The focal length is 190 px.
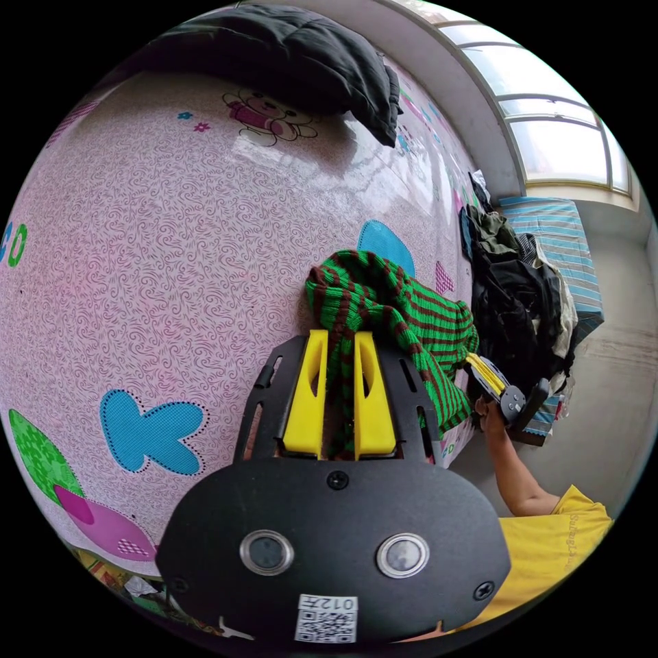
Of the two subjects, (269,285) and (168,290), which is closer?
(168,290)

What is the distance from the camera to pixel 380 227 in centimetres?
25.7

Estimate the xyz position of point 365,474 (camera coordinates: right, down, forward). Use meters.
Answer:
(0.010, 0.042, 0.047)

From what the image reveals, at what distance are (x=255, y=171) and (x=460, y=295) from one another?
584 mm

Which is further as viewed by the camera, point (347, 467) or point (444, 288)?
point (444, 288)

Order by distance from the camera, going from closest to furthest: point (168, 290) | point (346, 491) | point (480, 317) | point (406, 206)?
point (346, 491)
point (168, 290)
point (406, 206)
point (480, 317)

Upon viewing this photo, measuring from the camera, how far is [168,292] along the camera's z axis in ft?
0.382

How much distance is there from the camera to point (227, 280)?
0.145 m

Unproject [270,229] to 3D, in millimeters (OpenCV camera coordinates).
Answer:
(-58, -99, 162)

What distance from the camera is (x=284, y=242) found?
17.2cm

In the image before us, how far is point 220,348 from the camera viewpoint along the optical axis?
0.147 metres

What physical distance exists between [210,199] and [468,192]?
115.2 centimetres

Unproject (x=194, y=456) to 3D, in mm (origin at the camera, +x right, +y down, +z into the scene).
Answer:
(-129, 115, 131)

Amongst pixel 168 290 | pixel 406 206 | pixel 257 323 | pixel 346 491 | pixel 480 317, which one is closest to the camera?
pixel 346 491

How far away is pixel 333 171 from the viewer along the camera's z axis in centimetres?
19.8

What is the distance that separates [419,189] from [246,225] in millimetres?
410

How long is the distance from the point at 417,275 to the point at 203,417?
380 millimetres

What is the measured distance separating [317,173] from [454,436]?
3.113ft

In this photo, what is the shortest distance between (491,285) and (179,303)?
89.4cm

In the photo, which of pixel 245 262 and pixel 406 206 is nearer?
pixel 245 262

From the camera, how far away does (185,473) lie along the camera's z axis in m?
0.123

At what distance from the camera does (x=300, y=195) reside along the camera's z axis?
17.5 centimetres

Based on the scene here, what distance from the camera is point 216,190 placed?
0.412 ft
